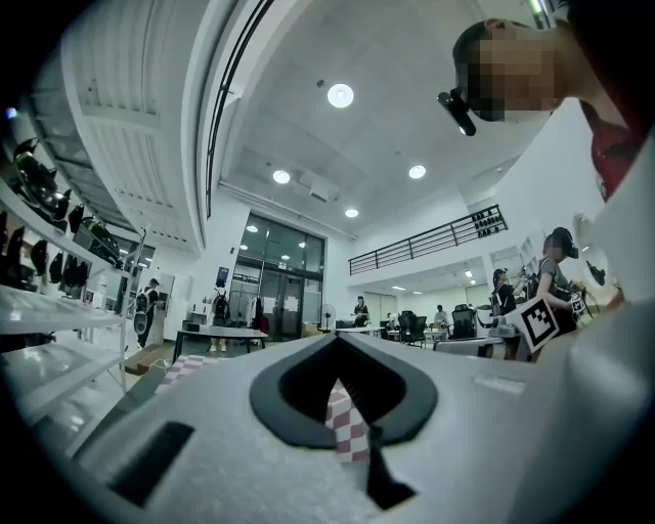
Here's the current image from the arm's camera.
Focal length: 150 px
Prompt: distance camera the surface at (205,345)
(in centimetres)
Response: ~286 centimetres

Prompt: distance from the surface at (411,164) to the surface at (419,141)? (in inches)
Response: ~33 inches

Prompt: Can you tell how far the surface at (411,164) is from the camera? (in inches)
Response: ~174 inches

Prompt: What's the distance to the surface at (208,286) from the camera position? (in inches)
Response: ~145 inches

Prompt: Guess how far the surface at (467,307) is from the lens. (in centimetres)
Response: ~285 centimetres

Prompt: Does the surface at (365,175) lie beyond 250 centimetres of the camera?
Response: yep

